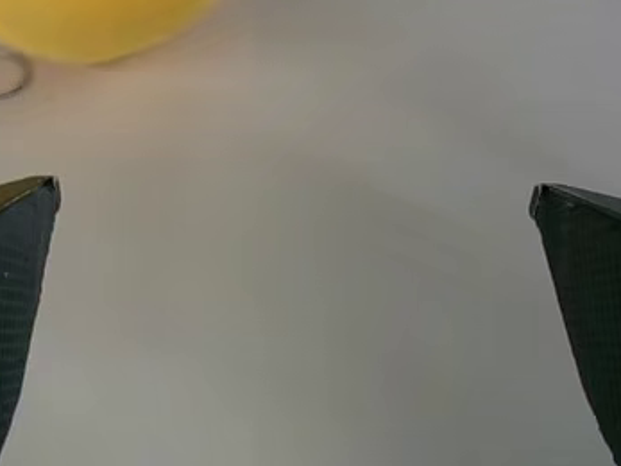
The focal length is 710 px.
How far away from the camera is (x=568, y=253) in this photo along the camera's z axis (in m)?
0.10

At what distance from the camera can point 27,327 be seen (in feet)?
0.30

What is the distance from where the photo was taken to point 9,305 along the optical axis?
0.266 feet

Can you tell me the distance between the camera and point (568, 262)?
9.9 cm

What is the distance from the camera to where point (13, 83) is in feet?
0.61

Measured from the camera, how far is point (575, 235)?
9.6 centimetres

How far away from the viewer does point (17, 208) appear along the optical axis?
0.08 m

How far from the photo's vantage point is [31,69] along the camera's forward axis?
188mm
